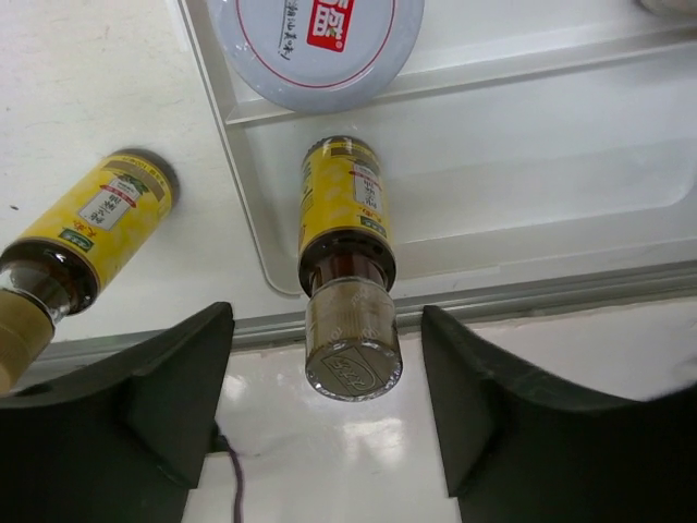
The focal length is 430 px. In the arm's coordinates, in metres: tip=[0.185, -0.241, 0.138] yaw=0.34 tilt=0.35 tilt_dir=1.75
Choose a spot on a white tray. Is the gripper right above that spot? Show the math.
White tray: pixel (562, 162)
Spot straight below the gripper: (324, 313)
Offset right in the picture ≈ 0.141 m
Offset up in the picture ≈ 0.015 m
Picture right, in the arm's axes = (cos(yaw), sin(yaw)) = (cos(0.34), sin(0.34)) = (0.943, 0.333)
Picture up, in the arm's axes = (-sin(yaw), cos(yaw)) = (-0.333, 0.943)
Move = offset right × picture right + offset up × picture up = 0.141 × (0.943, 0.333) + 0.015 × (-0.333, 0.943) = (0.128, 0.061) m
Goal = tip + move = (0.185, -0.241) + (0.128, 0.061) = (0.313, -0.180) m
Length of the move = √(0.128² + 0.061²) = 0.142 m
Lined up (within 0.02 m)? 0.142 ≥ 0.02, so no
